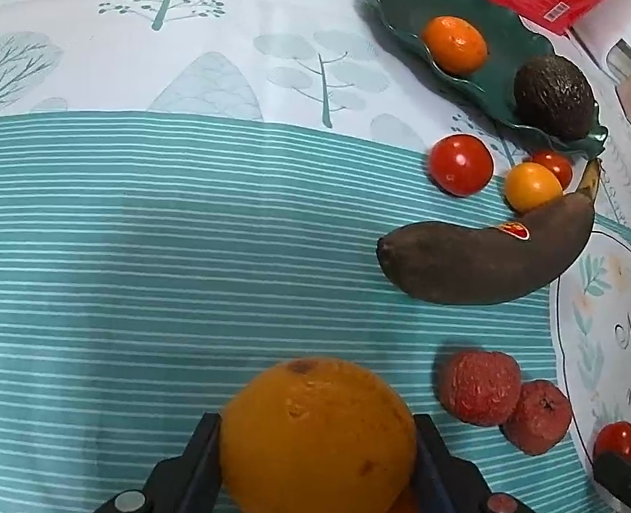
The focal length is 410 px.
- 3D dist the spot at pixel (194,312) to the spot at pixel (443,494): 100 mm
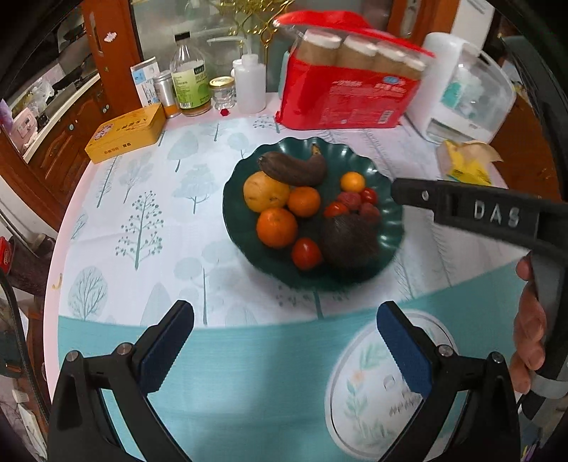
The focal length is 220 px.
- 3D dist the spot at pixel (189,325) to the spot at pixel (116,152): 437 mm
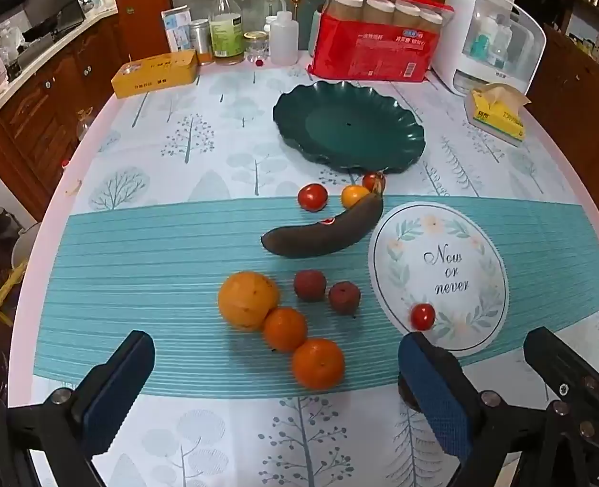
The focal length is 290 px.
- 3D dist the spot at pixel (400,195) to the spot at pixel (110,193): 398 mm
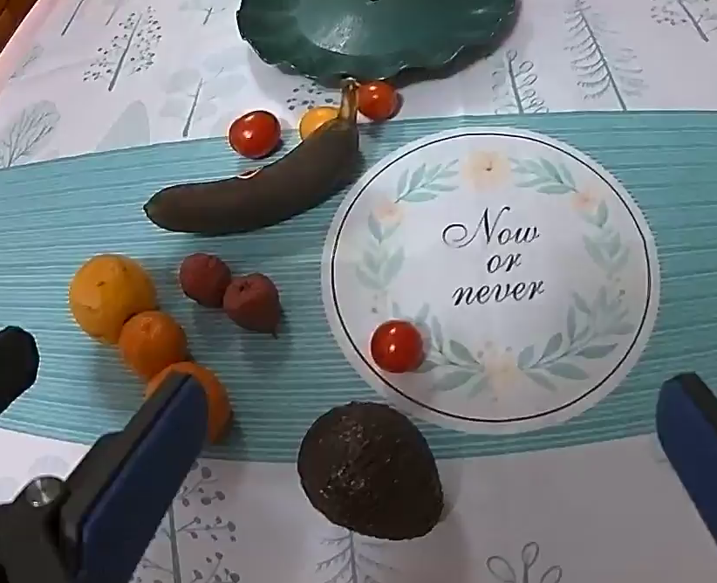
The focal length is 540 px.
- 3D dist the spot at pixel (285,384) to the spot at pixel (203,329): 63 mm
